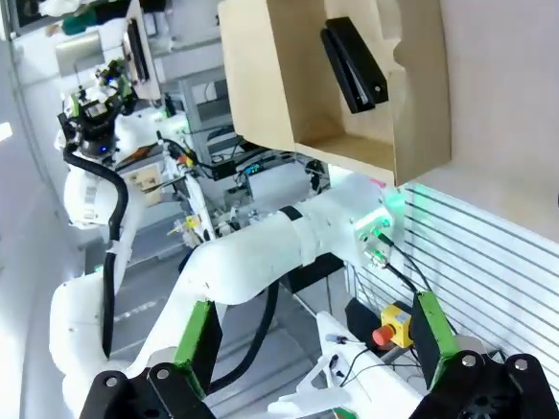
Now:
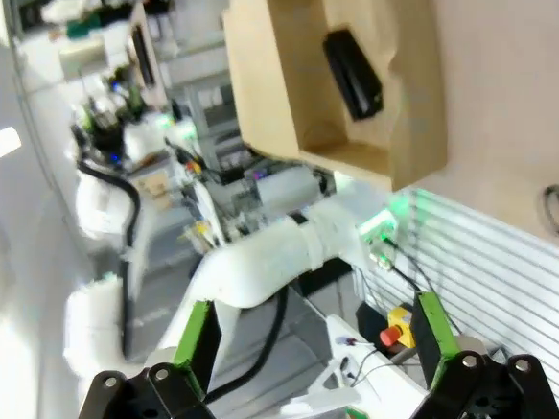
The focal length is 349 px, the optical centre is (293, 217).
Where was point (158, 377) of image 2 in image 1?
on the gripper
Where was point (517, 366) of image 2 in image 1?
on the gripper
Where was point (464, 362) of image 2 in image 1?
on the gripper
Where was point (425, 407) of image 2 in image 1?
on the gripper
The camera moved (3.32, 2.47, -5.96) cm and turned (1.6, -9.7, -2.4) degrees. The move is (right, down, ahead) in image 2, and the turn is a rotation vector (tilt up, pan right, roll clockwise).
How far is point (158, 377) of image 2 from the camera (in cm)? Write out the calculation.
Match in image 1: it moves with the camera, so can't triangulate
Estimated depth ≈ 9.2 cm
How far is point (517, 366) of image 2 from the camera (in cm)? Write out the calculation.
Match in image 1: it moves with the camera, so can't triangulate
Estimated depth ≈ 8.3 cm
